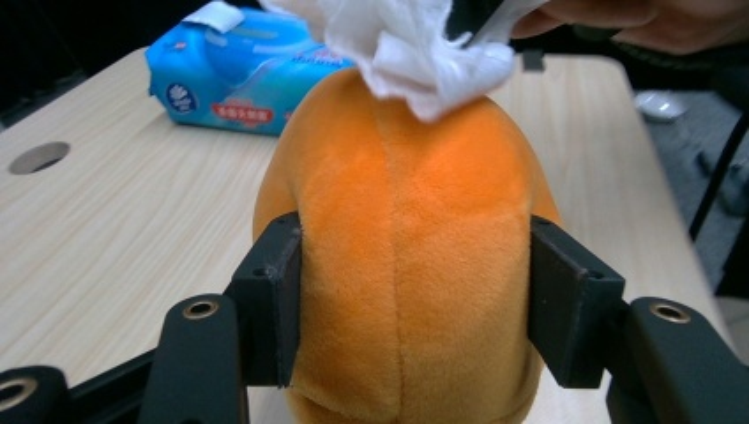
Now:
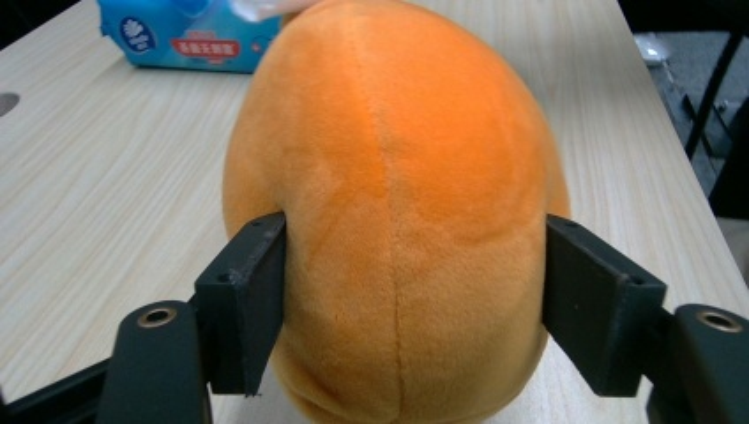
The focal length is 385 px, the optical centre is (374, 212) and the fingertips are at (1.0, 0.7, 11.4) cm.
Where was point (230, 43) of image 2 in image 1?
[265, 111]
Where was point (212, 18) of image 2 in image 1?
[251, 90]
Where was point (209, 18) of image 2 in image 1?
[248, 89]
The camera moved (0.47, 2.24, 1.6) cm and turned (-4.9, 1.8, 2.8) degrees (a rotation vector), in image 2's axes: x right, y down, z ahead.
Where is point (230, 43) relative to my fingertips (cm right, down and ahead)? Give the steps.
In image 1: (265, 111)
Lens distortion: small
With the camera's turn undone = (265, 111) rotated by (4.9, -1.8, -2.8) degrees = (243, 80)
Parallax in y = 80 - 43 = 37 px
Pixels from centre = 80 - 212 = -132 px
Depth = (focal length * move down - pixels from centre * move ahead) / parallax = (385 * 2.24 - (-132) * 1.6) / 37 = (862.4 - (-211.2)) / 37 = 1073.6 / 37 = 29.0 cm
Right of the camera = (x - centre x) * depth / focal length = (230 - 374) * 29.0 / 385 = -10.8 cm
Down from the camera = (y - centre y) * depth / focal length = (43 - 212) * 29.0 / 385 = -12.7 cm
Offset = (right, down, depth) - fingertips = (-10.8, -12.7, 29.0) - (1.0, 0.7, 11.4) = (-11.8, -13.4, 17.6) cm
Between the fingers? no
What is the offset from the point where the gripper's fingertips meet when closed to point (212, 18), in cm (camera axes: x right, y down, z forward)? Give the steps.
In image 1: (251, 90)
Lens distortion: small
With the camera's turn undone = (251, 90) rotated by (4.9, -1.8, -2.8) degrees = (227, 58)
Parallax in y = 58 - 18 = 40 px
Pixels from centre = 58 - 212 = -154 px
Depth = (focal length * move down - pixels from centre * move ahead) / parallax = (385 * 2.24 - (-154) * 1.6) / 40 = (862.4 - (-246.4)) / 40 = 1108.8 / 40 = 27.7 cm
Right of the camera ≈ -11.8 cm
Down from the camera ≈ -14.1 cm
Offset = (right, down, depth) - fingertips = (-11.8, -14.1, 27.7) - (1.0, 0.7, 11.4) = (-12.8, -14.8, 16.3) cm
Between the fingers? no
